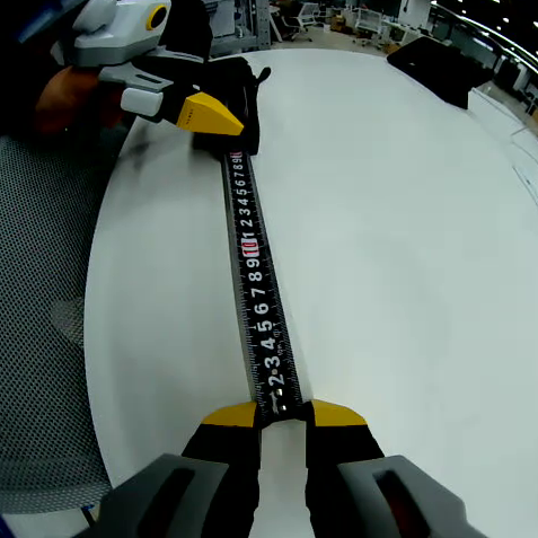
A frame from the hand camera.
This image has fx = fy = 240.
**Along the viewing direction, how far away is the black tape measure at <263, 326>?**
Maybe 12.1 cm.

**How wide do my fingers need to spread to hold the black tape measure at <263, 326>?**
It's about 2.2 cm across.

